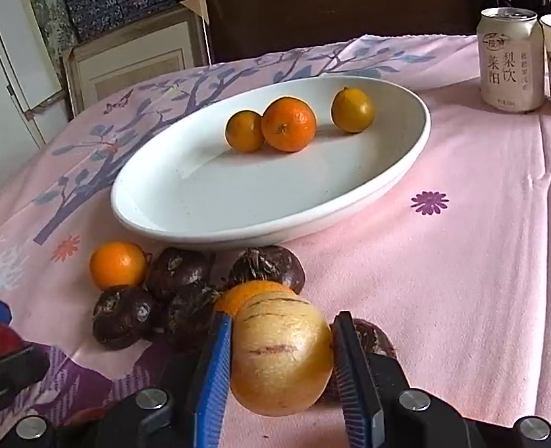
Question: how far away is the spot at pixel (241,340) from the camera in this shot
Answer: The depth is 11.7 centimeters.

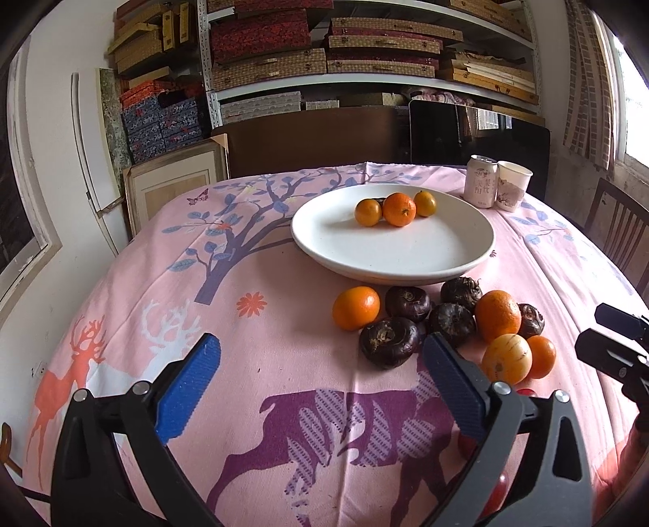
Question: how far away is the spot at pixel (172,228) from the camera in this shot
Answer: The depth is 39.7 centimeters.

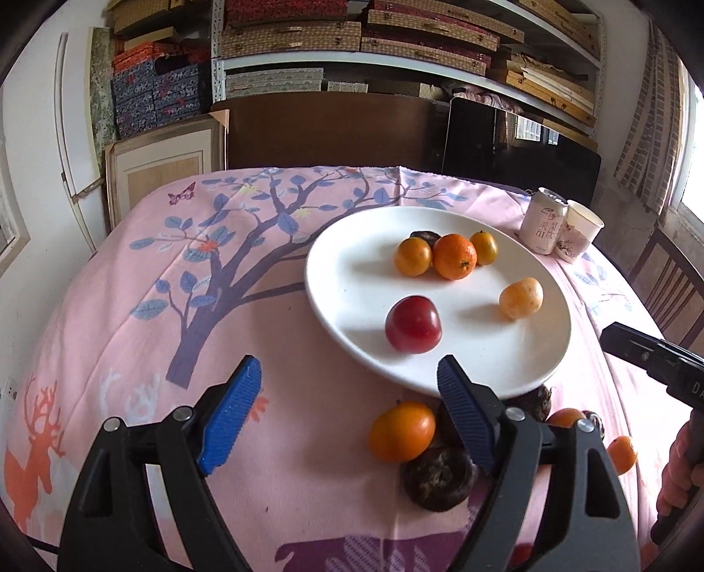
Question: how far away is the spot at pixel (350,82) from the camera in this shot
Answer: The depth is 86.2 centimeters.

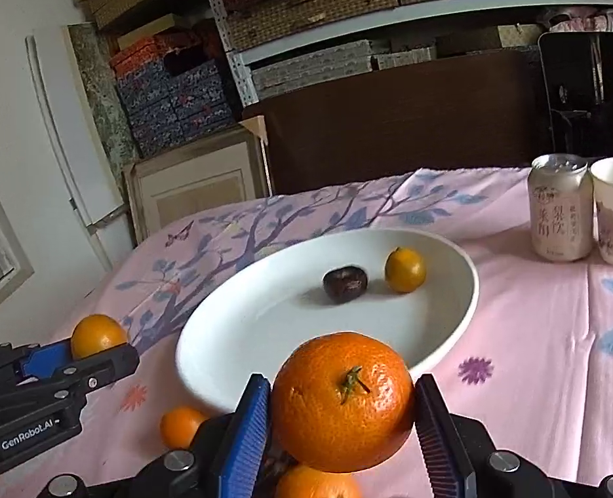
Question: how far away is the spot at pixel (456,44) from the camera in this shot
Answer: The depth is 107.1 centimeters.

